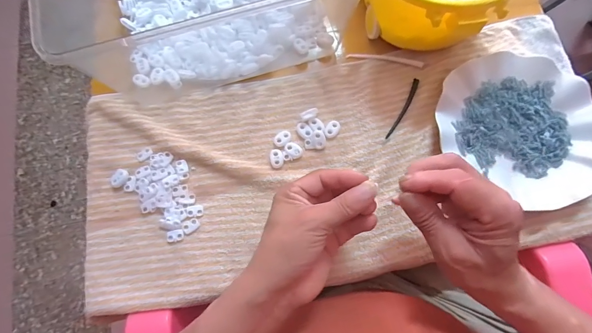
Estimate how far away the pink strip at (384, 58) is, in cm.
40.3
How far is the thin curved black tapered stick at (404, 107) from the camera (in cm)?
38.7
